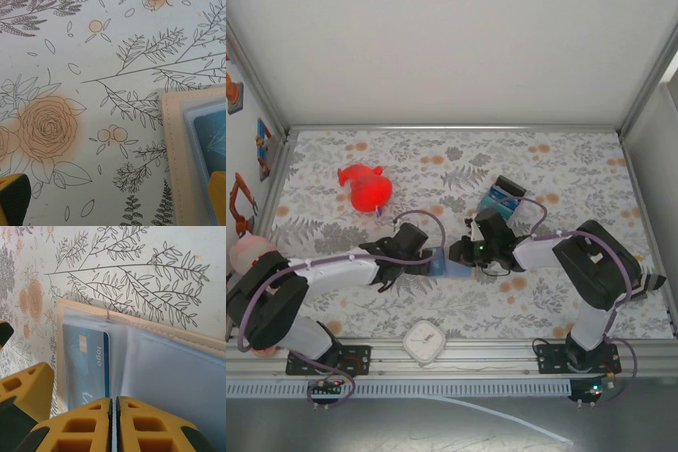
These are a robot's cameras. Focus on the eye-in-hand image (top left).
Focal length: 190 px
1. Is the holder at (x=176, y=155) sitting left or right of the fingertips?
Right
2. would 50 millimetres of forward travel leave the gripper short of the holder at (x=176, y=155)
Nope
